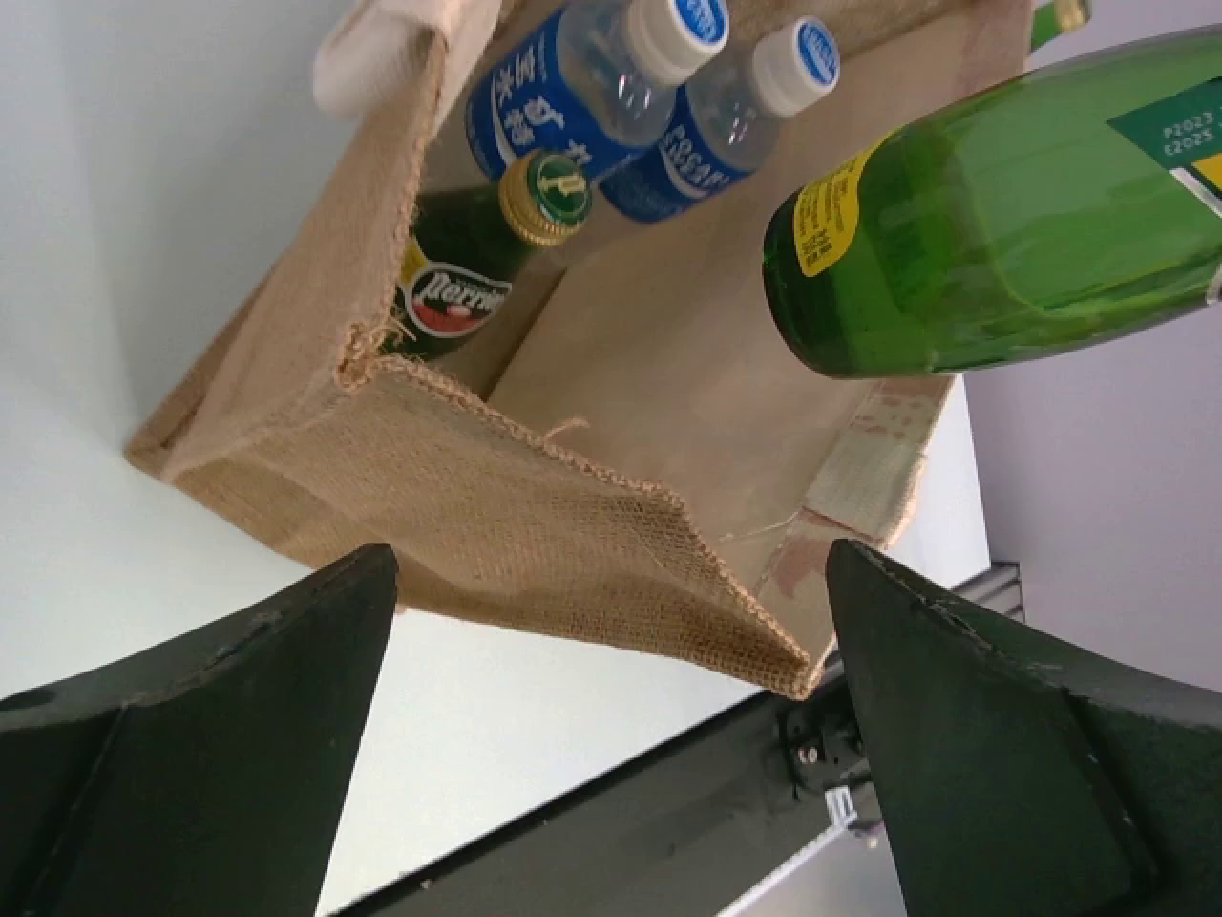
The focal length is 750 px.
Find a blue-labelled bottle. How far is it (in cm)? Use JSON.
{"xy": [732, 106], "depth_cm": 30.8}
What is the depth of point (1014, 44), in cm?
30.6
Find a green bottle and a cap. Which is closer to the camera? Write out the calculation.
Green bottle: pixel (1041, 218), depth ≈ 15.5 cm
Cap: pixel (795, 62), depth ≈ 28.4 cm
Comparison: 15.5 < 28.4
Closer to the camera: green bottle
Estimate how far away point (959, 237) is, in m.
0.17
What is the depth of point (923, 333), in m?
0.18
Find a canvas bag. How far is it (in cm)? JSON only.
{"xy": [604, 554], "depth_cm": 21.2}
